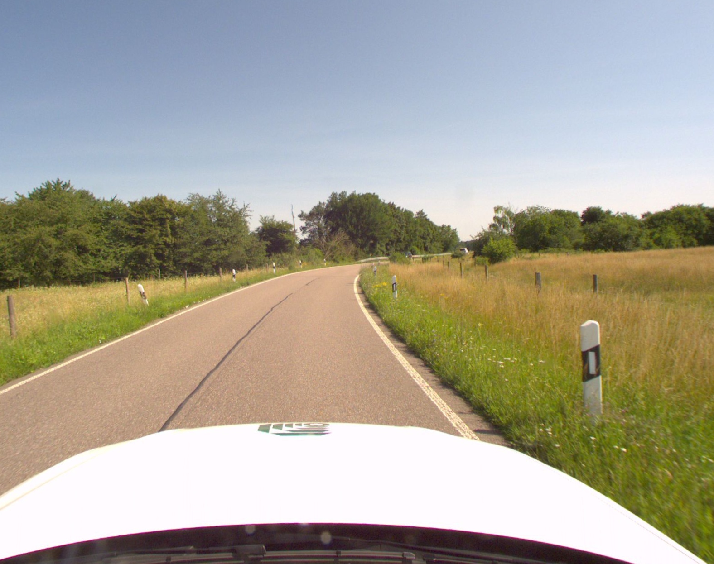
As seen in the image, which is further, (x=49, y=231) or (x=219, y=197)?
(x=219, y=197)

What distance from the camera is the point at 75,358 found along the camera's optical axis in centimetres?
705

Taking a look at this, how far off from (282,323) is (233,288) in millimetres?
11239

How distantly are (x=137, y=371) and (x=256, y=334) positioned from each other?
3105mm

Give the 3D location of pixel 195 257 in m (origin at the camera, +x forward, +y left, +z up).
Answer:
(46.49, 18.10, 2.65)

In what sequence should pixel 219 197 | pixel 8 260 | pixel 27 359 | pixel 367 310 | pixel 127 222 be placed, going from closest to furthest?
pixel 27 359 → pixel 367 310 → pixel 8 260 → pixel 127 222 → pixel 219 197

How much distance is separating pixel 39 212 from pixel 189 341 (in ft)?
135

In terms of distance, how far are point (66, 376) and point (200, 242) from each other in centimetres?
4436

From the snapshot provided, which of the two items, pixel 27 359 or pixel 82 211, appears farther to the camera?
pixel 82 211

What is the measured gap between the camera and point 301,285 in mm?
22596

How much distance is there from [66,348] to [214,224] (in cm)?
4549

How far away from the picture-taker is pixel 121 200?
48.4 meters

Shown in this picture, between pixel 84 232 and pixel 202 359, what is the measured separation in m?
42.1

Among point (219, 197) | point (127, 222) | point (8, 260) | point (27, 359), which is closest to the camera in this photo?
point (27, 359)

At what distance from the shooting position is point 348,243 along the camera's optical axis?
248 feet

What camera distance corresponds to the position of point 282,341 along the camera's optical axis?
7.87 m

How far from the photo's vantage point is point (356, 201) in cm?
7794

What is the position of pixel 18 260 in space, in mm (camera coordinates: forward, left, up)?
(39946, 34637, 1968)

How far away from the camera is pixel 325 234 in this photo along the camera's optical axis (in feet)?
252

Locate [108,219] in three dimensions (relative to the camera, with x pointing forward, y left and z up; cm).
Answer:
(4472, 2762, 672)

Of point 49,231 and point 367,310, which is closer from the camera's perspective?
point 367,310

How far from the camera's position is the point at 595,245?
80530mm

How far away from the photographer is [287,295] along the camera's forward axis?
17304mm
